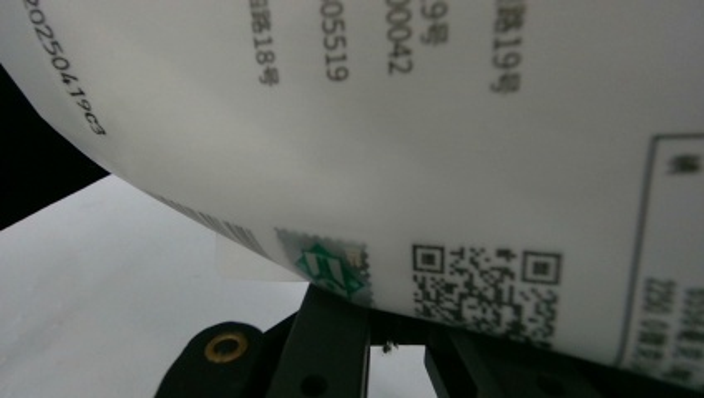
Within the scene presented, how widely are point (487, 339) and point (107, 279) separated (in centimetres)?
23.7

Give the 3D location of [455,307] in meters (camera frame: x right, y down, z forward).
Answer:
(0.018, 0.019, 0.063)

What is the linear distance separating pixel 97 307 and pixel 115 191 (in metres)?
0.129

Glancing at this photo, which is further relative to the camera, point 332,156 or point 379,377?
point 379,377

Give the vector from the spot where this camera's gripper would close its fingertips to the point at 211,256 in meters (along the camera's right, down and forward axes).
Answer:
(-0.094, 0.029, 0.107)

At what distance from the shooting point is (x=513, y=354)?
2.38 inches

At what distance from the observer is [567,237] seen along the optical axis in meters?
0.050

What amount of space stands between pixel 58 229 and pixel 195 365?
29.1 centimetres

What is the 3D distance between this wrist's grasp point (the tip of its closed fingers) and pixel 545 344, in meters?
0.060

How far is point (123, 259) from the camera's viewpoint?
23.3 cm

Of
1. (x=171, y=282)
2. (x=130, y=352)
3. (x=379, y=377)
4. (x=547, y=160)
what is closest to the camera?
(x=547, y=160)

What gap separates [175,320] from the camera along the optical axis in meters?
0.187

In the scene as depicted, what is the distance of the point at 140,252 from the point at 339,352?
22.1 centimetres

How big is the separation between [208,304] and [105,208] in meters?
0.159

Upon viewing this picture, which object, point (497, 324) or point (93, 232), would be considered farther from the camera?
point (93, 232)

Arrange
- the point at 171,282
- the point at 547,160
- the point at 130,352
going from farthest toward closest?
the point at 171,282
the point at 130,352
the point at 547,160

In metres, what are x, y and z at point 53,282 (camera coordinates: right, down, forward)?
(-0.190, 0.054, 0.228)

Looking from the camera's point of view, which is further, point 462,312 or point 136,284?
point 136,284

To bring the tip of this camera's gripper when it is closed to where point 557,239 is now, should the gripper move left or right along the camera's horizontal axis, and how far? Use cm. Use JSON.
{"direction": "right", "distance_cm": 2.0}

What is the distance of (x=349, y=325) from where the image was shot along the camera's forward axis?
0.218ft

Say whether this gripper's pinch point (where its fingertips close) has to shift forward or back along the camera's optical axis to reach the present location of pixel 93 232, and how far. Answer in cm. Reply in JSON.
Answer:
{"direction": "forward", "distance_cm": 14.9}

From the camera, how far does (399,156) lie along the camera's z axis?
5.5 cm

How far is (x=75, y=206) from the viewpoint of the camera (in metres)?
0.295

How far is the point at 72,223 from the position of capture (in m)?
0.277

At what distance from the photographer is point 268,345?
0.065 meters

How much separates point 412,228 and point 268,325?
0.138m

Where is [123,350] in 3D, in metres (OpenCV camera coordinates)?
(-0.114, 0.076, 0.179)
